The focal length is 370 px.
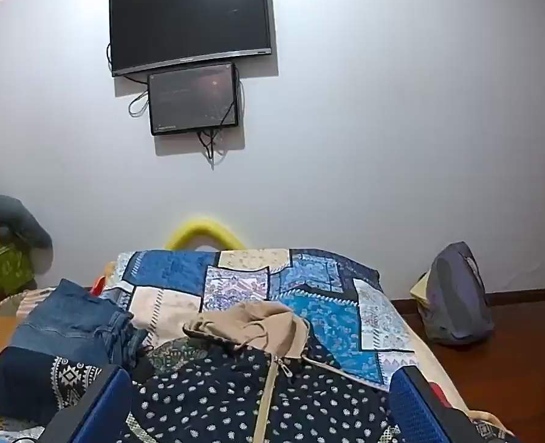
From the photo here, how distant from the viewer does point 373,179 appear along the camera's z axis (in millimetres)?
1681

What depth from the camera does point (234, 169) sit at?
168.5cm

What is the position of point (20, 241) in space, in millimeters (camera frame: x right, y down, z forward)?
(-1329, 63, 1675)

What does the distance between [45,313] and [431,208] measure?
1634 millimetres

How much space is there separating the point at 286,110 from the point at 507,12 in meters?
1.33

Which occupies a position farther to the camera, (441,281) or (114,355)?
(441,281)

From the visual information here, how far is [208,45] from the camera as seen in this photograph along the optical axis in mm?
1491

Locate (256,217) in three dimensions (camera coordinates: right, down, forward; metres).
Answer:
(-0.073, -0.017, 1.735)

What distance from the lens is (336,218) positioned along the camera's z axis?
1727mm

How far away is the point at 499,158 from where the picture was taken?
1633 millimetres

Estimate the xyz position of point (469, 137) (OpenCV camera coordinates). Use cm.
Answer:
(95.0, -43.3, 161.7)

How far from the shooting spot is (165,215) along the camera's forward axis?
1.74 metres

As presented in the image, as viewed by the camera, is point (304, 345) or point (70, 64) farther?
point (70, 64)

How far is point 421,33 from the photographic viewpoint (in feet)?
4.98

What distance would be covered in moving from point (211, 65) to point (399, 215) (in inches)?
42.63

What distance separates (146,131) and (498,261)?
1.89 m

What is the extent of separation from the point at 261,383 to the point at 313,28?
1510 mm

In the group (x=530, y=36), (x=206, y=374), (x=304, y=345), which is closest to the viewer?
(x=206, y=374)

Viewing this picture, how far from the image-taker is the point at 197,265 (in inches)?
39.17

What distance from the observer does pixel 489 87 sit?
61.23 inches

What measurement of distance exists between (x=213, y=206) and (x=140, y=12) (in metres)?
0.99

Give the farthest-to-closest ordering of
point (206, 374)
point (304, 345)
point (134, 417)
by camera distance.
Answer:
point (304, 345) → point (206, 374) → point (134, 417)

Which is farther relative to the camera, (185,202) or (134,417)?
(185,202)
